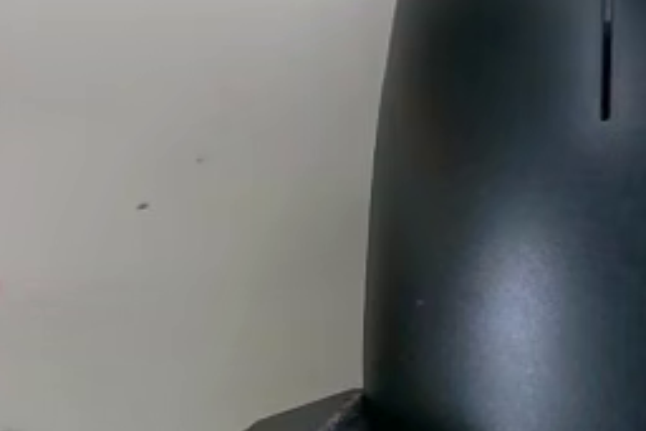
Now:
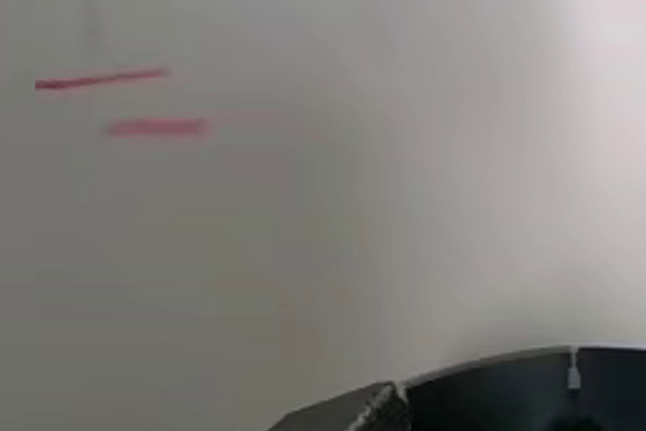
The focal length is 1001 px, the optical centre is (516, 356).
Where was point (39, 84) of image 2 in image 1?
out of view
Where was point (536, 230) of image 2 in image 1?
out of view
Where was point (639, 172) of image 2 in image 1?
out of view
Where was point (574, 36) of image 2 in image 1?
out of view
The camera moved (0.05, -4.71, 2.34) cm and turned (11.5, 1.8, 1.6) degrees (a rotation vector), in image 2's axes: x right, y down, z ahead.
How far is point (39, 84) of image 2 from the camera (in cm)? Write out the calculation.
Match in image 1: out of view, so can't triangulate
Depth by eye ~ 14.7 cm
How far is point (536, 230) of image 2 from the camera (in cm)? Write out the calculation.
Match in image 1: out of view, so can't triangulate
Depth by eye ~ 12.9 cm
